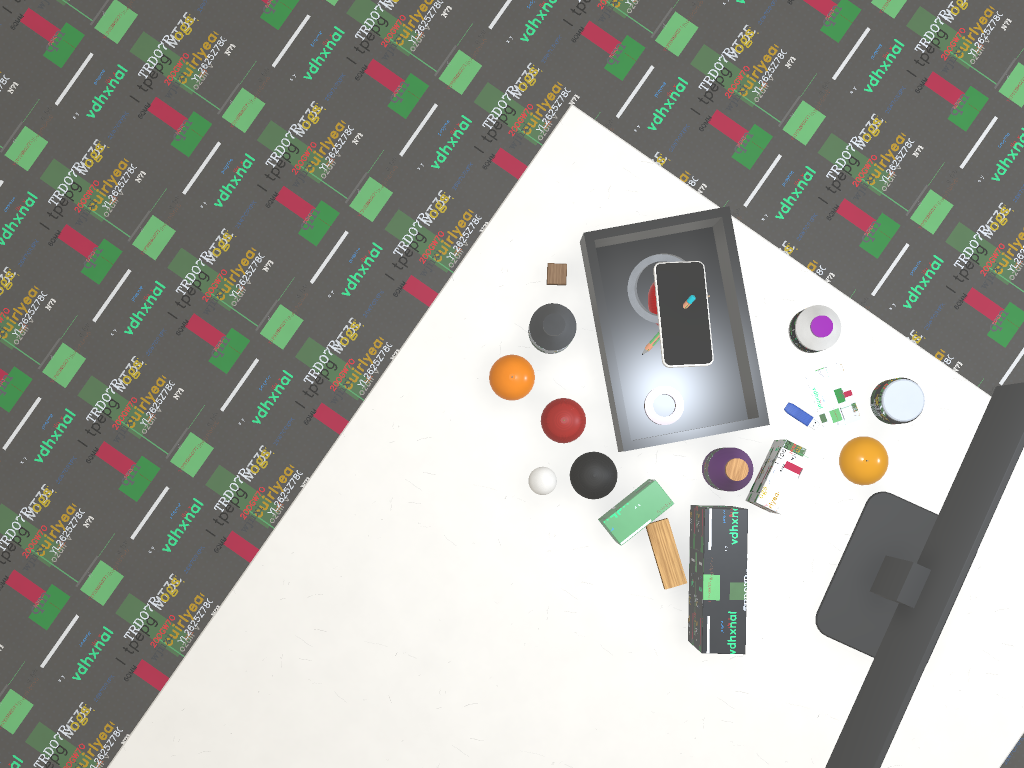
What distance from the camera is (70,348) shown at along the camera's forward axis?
4822 millimetres

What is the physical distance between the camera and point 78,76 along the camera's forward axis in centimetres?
483.4

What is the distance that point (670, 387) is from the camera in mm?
4083

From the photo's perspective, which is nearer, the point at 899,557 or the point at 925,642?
the point at 925,642

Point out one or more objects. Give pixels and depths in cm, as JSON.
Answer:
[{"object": "box", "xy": [718, 579], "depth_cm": 383.0}, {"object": "jar", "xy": [897, 401], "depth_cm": 399.2}]

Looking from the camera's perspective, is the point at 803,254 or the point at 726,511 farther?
the point at 803,254

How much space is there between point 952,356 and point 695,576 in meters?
1.033

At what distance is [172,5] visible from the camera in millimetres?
4838

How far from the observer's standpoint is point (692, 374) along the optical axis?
410.3 centimetres

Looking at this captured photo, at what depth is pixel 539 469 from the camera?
407.0 cm

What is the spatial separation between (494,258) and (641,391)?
27.8 centimetres

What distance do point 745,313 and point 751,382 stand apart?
3.72 inches

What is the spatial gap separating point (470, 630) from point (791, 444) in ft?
1.742

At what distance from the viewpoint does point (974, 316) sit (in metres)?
4.835

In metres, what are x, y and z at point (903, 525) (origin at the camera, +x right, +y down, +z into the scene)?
(0.548, 0.198, 4.093)

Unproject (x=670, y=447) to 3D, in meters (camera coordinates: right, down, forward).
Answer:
(0.222, 0.089, 4.103)

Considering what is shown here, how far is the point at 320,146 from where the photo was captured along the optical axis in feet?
15.859
